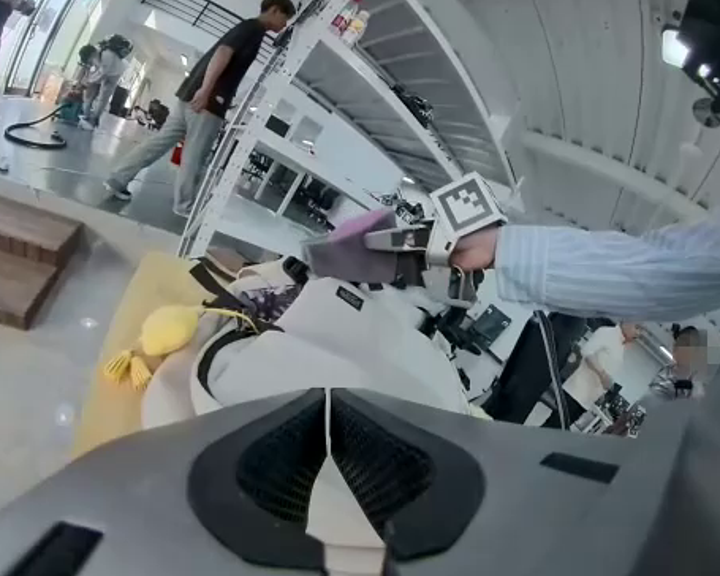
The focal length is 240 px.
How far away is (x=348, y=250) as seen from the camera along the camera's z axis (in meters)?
0.38

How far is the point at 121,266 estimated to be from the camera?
3.263 feet

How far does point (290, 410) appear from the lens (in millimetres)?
84

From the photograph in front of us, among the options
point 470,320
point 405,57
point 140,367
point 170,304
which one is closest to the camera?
point 140,367

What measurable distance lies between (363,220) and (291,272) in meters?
0.14

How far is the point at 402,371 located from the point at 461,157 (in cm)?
227.1

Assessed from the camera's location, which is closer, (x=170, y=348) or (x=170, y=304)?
(x=170, y=348)

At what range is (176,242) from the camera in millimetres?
1178

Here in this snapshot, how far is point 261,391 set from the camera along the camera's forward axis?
16.0 centimetres

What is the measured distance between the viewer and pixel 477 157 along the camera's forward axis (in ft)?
5.79

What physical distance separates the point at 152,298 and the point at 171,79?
645.8 cm

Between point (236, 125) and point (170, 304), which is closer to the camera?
point (170, 304)

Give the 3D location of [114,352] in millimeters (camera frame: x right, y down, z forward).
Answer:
(-228, 66, 154)

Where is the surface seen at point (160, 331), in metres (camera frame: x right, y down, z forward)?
(-0.181, 0.044, 0.174)

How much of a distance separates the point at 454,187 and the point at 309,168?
73.6cm

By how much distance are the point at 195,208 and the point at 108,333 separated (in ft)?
4.21

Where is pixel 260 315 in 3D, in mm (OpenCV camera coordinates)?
(-130, 38, 297)

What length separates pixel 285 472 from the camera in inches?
2.77

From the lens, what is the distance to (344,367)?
22.6cm

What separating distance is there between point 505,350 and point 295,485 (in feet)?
19.57

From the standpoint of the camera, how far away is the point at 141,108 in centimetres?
292.9

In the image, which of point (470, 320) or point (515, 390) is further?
point (470, 320)

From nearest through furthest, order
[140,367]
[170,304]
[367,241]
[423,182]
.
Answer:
[140,367] → [170,304] → [367,241] → [423,182]
